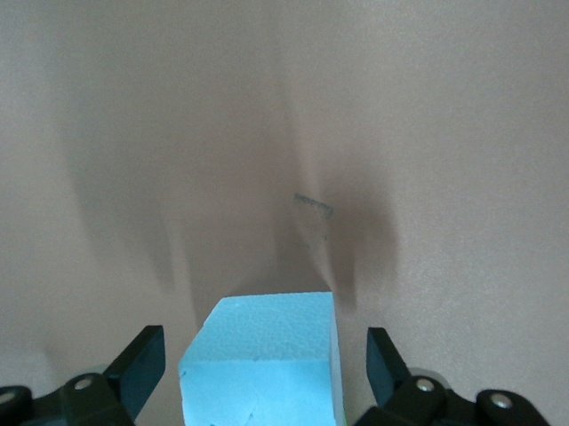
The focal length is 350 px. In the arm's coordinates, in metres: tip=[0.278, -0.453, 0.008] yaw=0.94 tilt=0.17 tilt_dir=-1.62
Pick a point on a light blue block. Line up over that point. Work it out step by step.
Light blue block: at (260, 366)
Where the gripper would land: (265, 346)
Gap right in the image: about 0.007 m
Gap up in the image: about 0.018 m (as if seen from straight overhead; perspective puts the point's pixel below the landing spot)
Image right, in the arm's axes = (cos(yaw), sin(yaw)) = (cos(0.94), sin(0.94)) = (0.590, 0.808)
Image up, in the arm's axes = (-sin(yaw), cos(yaw)) = (-0.808, 0.590)
Move = gap right * image right + gap up * image up = 0.007 * (0.590, 0.808) + 0.018 * (-0.808, 0.590) = (-0.010, 0.016) m
Goal = tip + move = (0.278, -0.453) + (-0.010, 0.016) = (0.268, -0.437) m
Length of the move = sqrt((-0.010)^2 + 0.016^2) = 0.019 m
Lined up already (within 0.02 m)? 0.019 < 0.02, so yes
